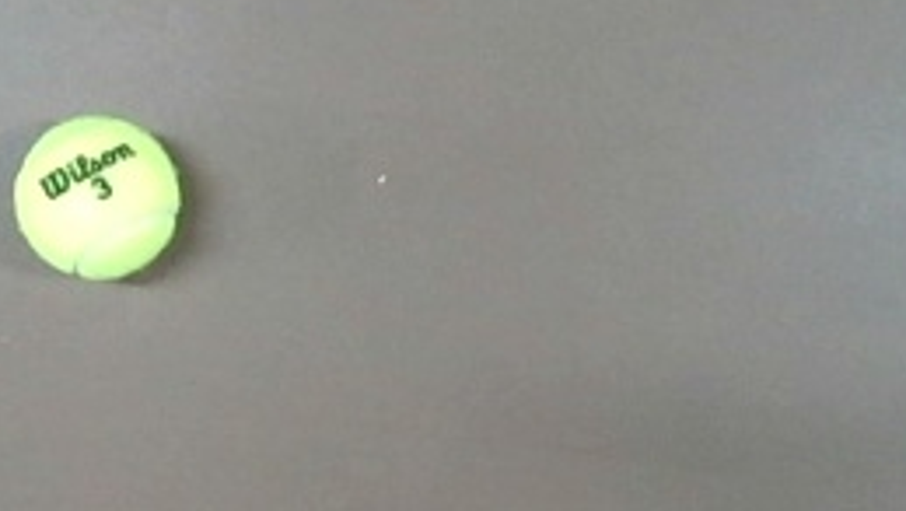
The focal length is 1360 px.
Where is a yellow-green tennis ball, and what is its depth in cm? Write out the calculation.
Location: (99, 187)
Endpoints: (15, 197), (180, 197)
Span in pixels = 180 - 15 = 165 px
True span ~ 6.8 cm
Depth = focal length * true span / span in pixels = 1360 * 6.8 / 165 = 56.0 cm
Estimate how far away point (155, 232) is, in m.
0.56
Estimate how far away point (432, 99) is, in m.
0.60
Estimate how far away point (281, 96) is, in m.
0.60
